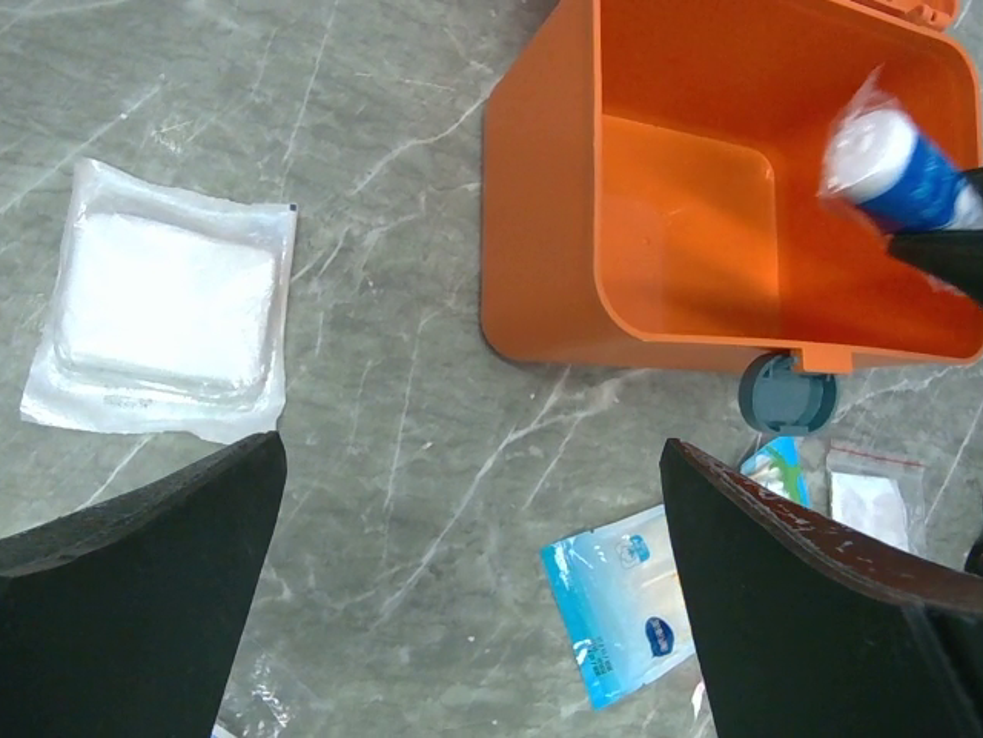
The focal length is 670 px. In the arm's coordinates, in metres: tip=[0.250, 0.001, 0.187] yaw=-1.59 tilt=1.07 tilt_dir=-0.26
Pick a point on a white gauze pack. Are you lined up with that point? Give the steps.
White gauze pack: at (157, 360)
Where the gripper would land if lowered vertically: (332, 454)
Gap right in the image ≈ -0.076 m
Gap up in the image ≈ 0.037 m
Image right, in the arm's axes = (cos(yaw), sin(yaw)) = (cos(-1.59), sin(-1.59)) = (-0.019, -1.000)
Image up, in the arm's axes = (-sin(yaw), cos(yaw)) = (1.000, -0.019)
Move = gap right · image right + gap up · image up = -0.076 · (-0.019, -1.000) + 0.037 · (1.000, -0.019) = (0.038, 0.075) m
New position = tip + move = (0.250, 0.001) + (0.038, 0.075) = (0.288, 0.076) m
Distance to move = √(0.038² + 0.075²) = 0.084 m
Lined up (within 0.02 m)? 0.084 ≥ 0.02, so no
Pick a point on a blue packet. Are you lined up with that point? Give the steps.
Blue packet: at (610, 568)
Where the gripper would land if lowered vertically: (332, 454)
Gap right in the image ≈ 0.147 m
Gap up in the image ≈ -0.057 m
Image right, in the arm's axes = (cos(yaw), sin(yaw)) = (cos(-1.59), sin(-1.59)) = (-0.019, -1.000)
Image up, in the arm's axes = (-sin(yaw), cos(yaw)) = (1.000, -0.019)
Move = gap right · image right + gap up · image up = 0.147 · (-0.019, -1.000) + (-0.057) · (1.000, -0.019) = (-0.060, -0.146) m
New position = tip + move = (0.250, 0.001) + (-0.060, -0.146) = (0.190, -0.145) m
Distance to move = √((-0.060)² + (-0.146)²) = 0.158 m
Lined up (within 0.02 m)? 0.158 ≥ 0.02, so no
